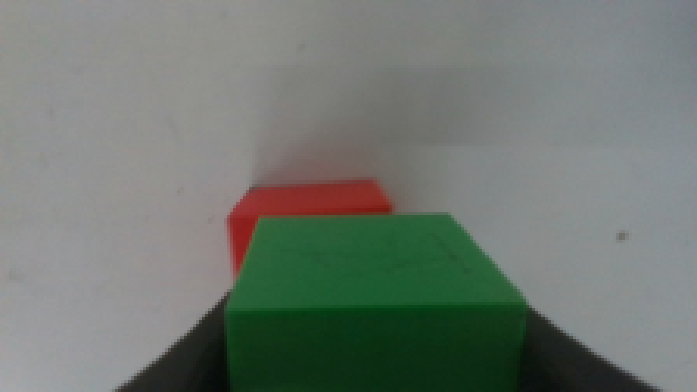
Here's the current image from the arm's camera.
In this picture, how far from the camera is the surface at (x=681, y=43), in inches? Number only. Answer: 7.8
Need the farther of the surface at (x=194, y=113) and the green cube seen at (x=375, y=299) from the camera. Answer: surface at (x=194, y=113)
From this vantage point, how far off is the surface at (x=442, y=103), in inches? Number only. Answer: 7.8
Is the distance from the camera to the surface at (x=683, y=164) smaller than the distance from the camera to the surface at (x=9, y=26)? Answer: No
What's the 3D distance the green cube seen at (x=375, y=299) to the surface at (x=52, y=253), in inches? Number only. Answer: 6.3
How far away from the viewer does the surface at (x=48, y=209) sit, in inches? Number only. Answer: 7.5
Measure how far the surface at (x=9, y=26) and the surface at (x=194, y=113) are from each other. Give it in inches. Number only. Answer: 2.8
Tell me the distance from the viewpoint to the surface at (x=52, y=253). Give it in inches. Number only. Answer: 7.6
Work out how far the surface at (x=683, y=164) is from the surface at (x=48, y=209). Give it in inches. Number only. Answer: 10.1
